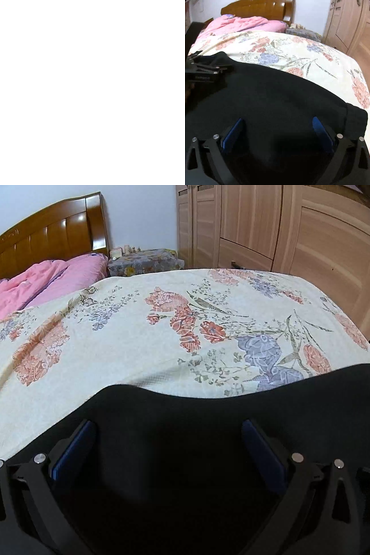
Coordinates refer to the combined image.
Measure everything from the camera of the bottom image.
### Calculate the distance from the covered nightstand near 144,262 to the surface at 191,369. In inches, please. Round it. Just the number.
46

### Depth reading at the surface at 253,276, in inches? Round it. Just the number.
12

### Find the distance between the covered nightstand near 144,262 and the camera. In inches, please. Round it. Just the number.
40

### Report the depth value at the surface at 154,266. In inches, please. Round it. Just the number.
42

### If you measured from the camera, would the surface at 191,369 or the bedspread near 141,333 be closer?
surface at 191,369

